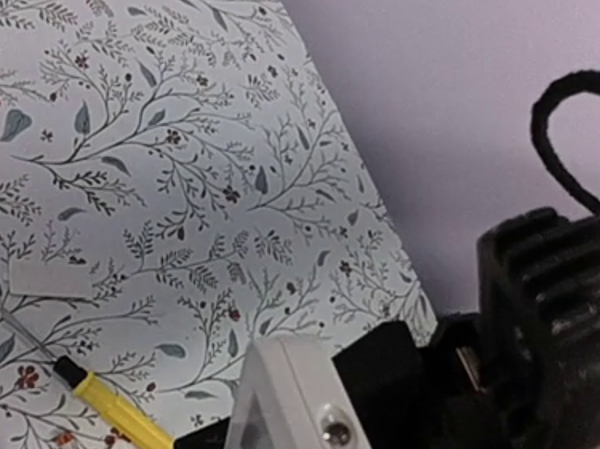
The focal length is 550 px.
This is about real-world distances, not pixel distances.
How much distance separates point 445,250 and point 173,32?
45.1cm

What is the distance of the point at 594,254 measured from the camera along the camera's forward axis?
78 mm

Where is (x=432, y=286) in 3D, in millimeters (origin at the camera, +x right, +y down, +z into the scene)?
(187, 87, 752)

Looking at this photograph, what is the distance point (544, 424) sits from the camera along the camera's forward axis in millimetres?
84

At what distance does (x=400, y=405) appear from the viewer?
149 millimetres

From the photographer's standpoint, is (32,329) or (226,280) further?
(226,280)

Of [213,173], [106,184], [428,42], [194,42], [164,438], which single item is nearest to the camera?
[164,438]

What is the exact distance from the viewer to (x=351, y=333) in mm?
554

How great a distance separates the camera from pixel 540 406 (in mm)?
84

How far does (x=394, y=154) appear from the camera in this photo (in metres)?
0.744

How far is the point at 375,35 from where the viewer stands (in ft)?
2.383

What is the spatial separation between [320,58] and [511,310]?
74.0cm

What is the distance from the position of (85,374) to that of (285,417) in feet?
0.853

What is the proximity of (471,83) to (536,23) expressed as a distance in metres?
0.118

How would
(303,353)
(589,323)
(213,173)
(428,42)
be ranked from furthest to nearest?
(428,42)
(213,173)
(303,353)
(589,323)

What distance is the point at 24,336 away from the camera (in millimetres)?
300

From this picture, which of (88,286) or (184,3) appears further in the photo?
(184,3)

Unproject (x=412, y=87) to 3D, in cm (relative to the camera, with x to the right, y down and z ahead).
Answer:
(15.0, -18.7, 71.3)

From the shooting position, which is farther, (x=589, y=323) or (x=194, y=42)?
(x=194, y=42)

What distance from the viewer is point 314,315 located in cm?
52.2

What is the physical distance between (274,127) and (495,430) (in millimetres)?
495

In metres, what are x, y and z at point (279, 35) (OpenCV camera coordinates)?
(-0.027, -0.246, 0.682)

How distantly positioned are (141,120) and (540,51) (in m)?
0.474
